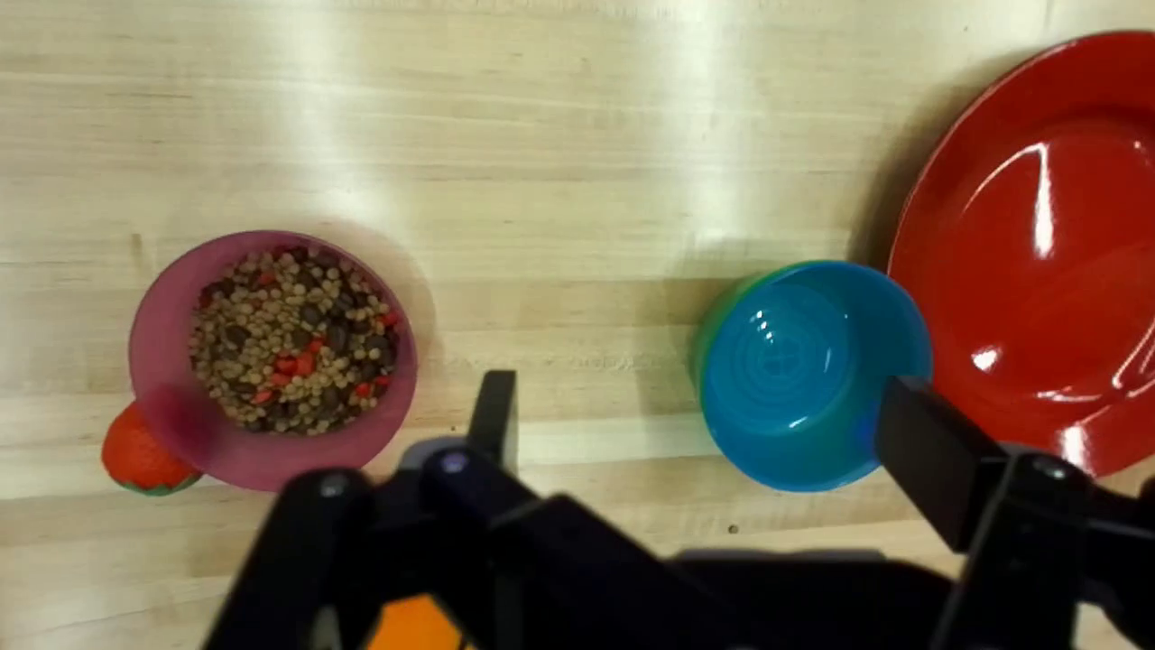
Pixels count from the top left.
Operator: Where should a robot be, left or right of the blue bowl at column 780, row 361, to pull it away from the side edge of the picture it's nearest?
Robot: left
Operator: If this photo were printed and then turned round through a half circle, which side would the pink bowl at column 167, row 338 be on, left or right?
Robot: right
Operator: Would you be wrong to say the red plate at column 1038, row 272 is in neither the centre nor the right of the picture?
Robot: yes
